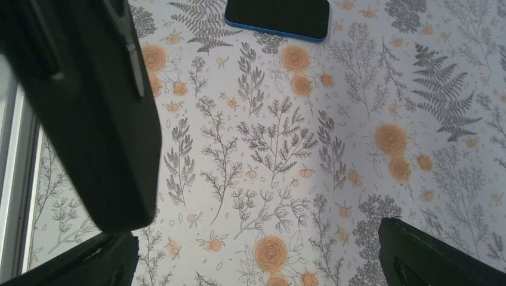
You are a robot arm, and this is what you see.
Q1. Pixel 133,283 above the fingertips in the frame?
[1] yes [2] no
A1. [2]

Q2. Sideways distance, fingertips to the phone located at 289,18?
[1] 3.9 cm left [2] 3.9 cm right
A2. [2]

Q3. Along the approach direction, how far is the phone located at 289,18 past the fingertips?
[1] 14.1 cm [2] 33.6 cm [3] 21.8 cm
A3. [2]

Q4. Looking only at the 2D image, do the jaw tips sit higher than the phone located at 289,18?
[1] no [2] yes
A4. [1]

